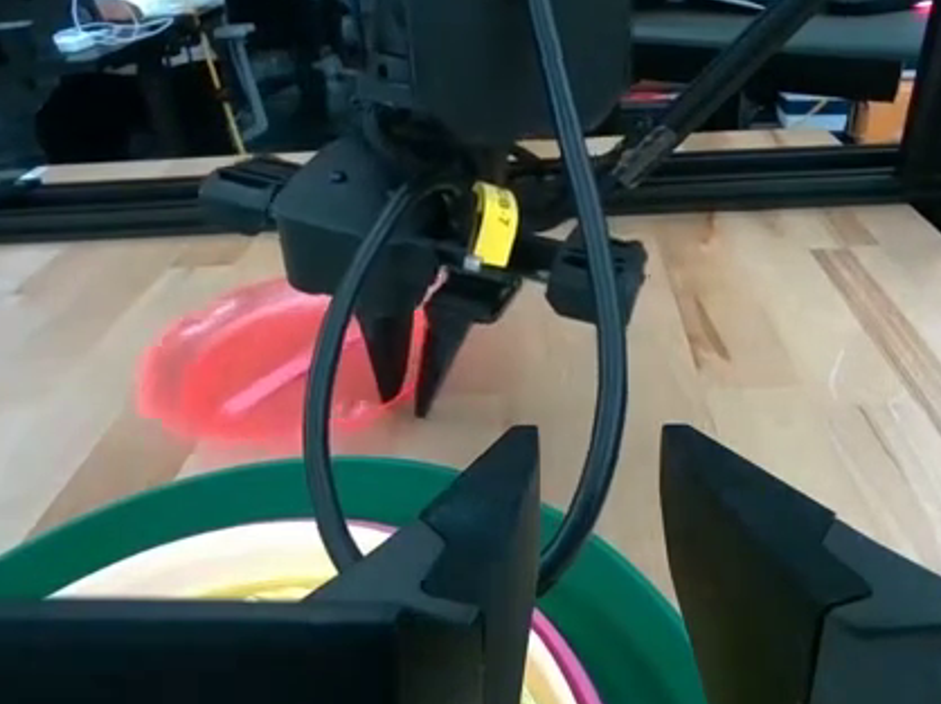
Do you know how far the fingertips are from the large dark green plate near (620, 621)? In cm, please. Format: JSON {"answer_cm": 12.6}
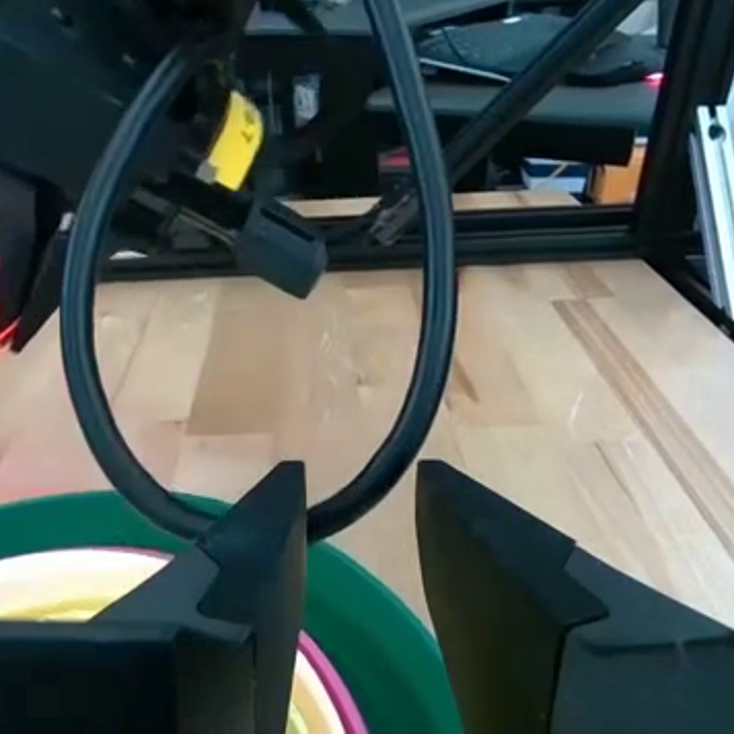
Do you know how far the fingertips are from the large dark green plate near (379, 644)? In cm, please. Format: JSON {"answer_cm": 12.6}
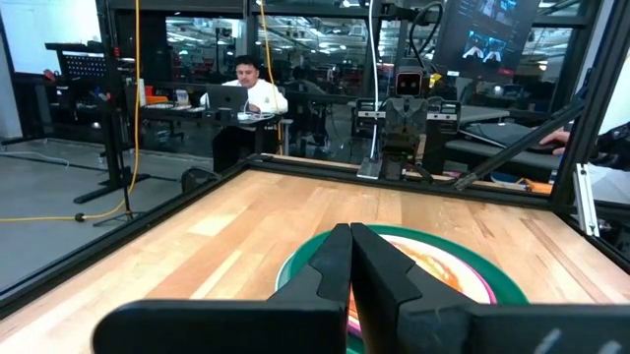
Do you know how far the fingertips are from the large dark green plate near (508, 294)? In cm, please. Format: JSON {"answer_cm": 33.4}
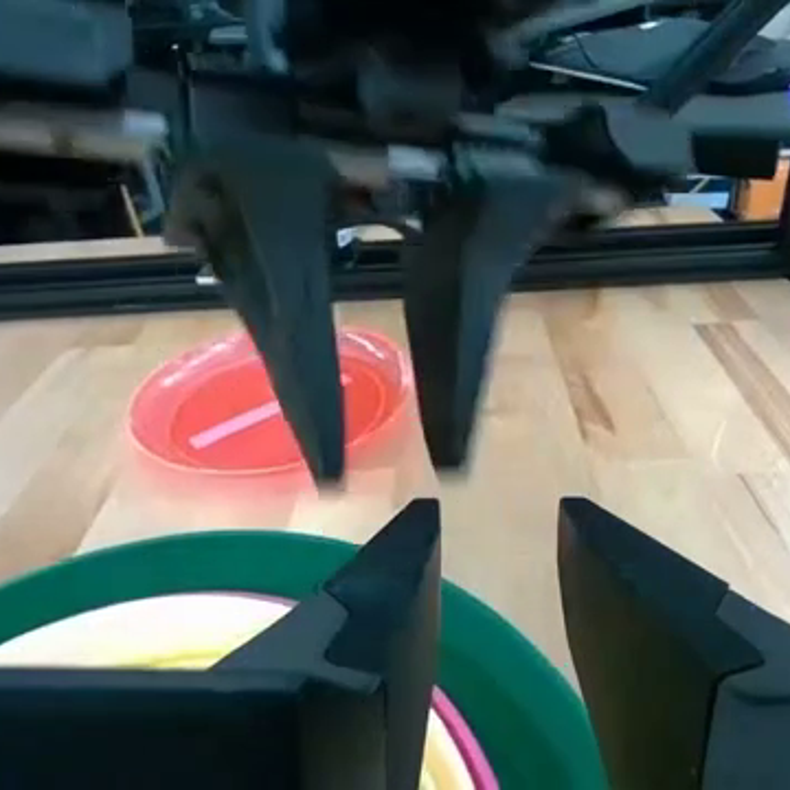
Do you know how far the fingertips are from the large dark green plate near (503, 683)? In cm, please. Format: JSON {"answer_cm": 12.7}
